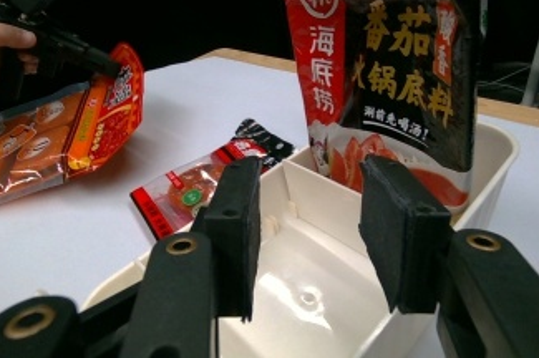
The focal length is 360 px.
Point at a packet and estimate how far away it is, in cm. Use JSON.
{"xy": [171, 198], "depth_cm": 32.2}
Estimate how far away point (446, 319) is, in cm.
6.8
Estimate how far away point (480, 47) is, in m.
0.13
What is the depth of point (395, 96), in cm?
18.6
